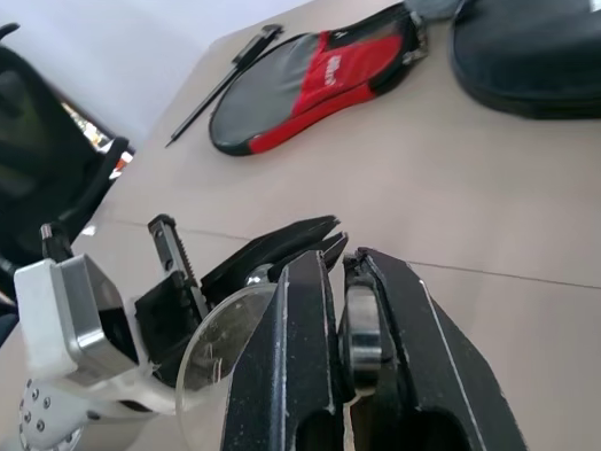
Input: What distance is the point at (164, 251) from the camera at in cm? Digits only.
Output: 22
Input: Is it the case that the point at (178, 121) is closer to the camera than the point at (241, 310)? True or false?
Output: False.
Input: Relative to the camera, is the point at (298, 31) farther off than the point at (201, 70)? True or false?
Output: False.
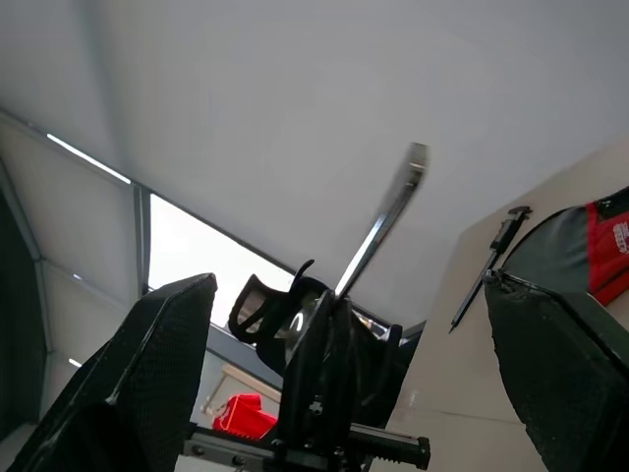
Input: What distance is the point at (571, 245) from the camera at in cm? Digits only.
Output: 43
Input: Is it the case that the point at (370, 438) is closer to the camera than the point at (544, 408)? True or false?
Output: False.
Input: Relative to the camera, is the point at (250, 314) farther off than the point at (505, 368)? True or false?
Output: True.
